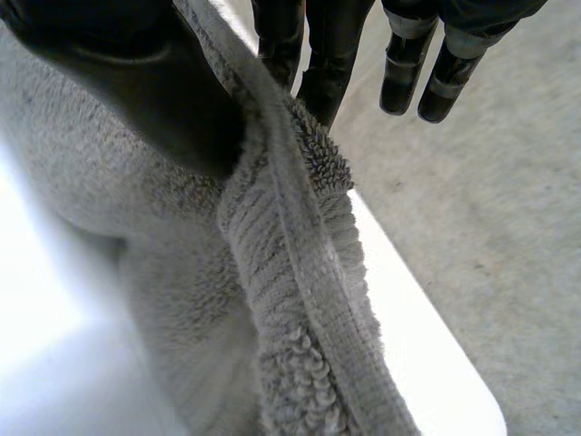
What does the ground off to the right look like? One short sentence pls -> It's a mottled grey, concrete-looking floor.
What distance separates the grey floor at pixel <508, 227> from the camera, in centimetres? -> Roughly 58.5cm
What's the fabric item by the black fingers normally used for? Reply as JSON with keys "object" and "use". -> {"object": "towel", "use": "drying or wiping things"}
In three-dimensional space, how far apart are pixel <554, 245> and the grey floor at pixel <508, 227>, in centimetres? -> Roughly 6.7cm
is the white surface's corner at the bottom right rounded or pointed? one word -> Rounded
